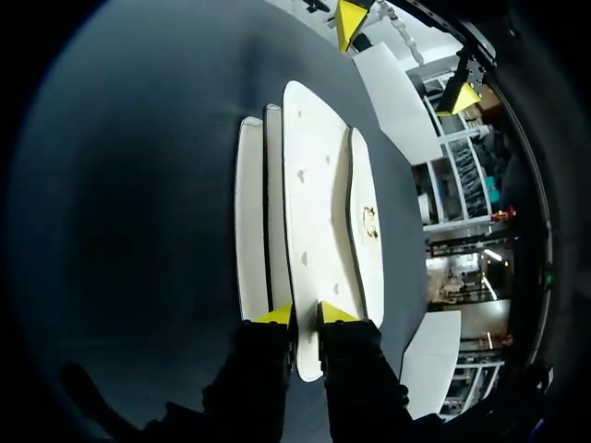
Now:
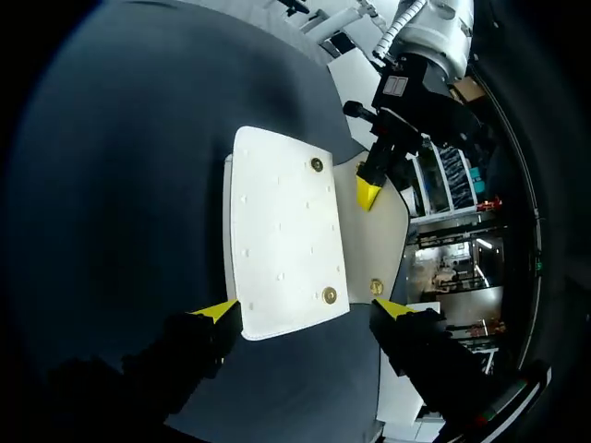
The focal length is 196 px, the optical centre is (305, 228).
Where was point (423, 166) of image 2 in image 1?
[437, 174]
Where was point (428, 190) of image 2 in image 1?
[441, 198]
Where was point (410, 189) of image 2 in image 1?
[424, 196]
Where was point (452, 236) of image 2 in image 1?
[464, 246]
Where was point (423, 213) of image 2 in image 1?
[436, 221]
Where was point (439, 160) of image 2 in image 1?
[454, 167]
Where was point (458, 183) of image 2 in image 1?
[473, 191]
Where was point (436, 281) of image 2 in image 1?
[443, 291]
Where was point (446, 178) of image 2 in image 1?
[461, 186]
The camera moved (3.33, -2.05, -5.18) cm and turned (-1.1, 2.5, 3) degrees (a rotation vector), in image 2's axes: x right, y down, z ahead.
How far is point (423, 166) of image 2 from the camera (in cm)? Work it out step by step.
In image 1: (437, 174)
Lens distortion: too large to triangulate
Estimated depth ≈ 238.0 cm
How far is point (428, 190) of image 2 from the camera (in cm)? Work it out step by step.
In image 1: (441, 198)
Lens distortion: too large to triangulate
Estimated depth ≈ 233.6 cm
